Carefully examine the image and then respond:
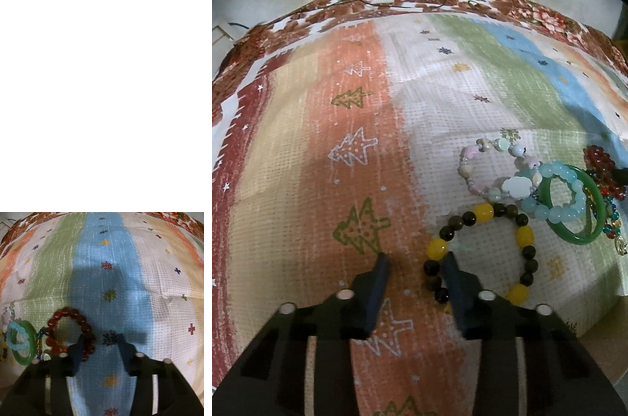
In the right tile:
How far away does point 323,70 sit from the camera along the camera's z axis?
0.641ft

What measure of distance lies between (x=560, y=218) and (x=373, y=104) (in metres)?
0.190

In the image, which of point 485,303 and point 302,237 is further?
point 302,237

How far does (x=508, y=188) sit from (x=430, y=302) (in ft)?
0.311

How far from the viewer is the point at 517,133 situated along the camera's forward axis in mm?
157

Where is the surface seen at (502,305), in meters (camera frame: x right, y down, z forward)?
(0.034, 0.040, 0.069)

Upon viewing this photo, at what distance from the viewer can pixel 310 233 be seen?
0.123m

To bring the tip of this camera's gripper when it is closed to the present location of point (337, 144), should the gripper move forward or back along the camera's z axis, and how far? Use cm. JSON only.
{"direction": "forward", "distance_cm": 2.0}

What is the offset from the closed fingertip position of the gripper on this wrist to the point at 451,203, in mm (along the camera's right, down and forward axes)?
(25, -40, 2)

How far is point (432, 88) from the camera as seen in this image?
0.581 ft

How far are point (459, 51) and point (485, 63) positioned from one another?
1.74 inches

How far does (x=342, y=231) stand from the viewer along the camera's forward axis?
0.405 ft

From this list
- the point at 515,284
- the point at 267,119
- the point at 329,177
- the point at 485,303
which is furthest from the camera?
the point at 267,119

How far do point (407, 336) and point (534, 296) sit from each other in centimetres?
8.8

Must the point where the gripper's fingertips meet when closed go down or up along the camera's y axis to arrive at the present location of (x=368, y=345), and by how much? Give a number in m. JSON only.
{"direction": "down", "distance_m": 0.045}

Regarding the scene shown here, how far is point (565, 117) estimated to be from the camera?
176 millimetres

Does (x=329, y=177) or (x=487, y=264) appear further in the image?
(x=329, y=177)

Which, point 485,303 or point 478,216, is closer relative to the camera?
point 485,303

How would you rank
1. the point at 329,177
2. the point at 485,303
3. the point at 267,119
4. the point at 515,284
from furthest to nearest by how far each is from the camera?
the point at 267,119
the point at 329,177
the point at 515,284
the point at 485,303

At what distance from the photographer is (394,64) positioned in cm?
19.5

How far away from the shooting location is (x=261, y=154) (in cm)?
15.1

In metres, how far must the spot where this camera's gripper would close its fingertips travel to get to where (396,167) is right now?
0.068

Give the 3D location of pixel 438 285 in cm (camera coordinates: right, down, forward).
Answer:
(1.1, 4.5, 10.9)

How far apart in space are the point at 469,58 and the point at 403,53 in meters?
0.090

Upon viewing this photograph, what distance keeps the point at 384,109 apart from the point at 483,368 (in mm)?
191

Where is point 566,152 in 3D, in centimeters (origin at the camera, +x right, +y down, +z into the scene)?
(15.0, -5.7, 15.4)

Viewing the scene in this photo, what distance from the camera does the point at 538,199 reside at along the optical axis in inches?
5.33
